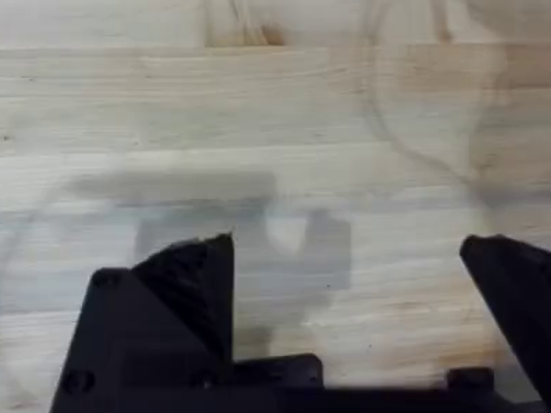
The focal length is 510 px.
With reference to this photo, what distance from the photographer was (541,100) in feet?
1.724

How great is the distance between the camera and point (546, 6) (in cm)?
52.5

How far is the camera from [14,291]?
1.382 feet

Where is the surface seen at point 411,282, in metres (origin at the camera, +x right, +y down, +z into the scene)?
(0.129, 0.074, 0.499)

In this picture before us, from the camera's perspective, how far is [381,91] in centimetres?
49.0

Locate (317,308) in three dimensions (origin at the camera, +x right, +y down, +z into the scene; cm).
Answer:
(3.9, 9.5, 47.9)

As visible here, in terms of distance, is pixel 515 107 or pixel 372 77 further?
pixel 515 107

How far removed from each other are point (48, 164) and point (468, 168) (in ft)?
1.288

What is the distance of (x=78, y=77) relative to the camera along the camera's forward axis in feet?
1.413

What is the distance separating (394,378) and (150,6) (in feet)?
1.358

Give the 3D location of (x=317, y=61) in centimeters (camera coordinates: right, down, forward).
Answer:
(3.9, -13.4, 47.6)

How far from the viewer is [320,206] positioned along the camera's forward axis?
0.479 meters

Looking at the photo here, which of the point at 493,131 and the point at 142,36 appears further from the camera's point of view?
the point at 493,131

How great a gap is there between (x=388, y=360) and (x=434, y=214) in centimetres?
14.7

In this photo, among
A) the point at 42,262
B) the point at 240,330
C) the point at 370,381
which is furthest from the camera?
the point at 370,381

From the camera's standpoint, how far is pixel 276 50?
46.8 centimetres

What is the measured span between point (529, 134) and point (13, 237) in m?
0.496

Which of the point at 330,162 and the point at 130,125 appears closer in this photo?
the point at 130,125

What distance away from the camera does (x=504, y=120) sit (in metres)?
0.517

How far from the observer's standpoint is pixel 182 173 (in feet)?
1.480

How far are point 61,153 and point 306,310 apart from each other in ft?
0.863

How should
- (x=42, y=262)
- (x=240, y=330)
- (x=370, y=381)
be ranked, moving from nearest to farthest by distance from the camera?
1. (x=42, y=262)
2. (x=240, y=330)
3. (x=370, y=381)

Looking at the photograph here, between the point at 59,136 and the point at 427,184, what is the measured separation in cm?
34.4
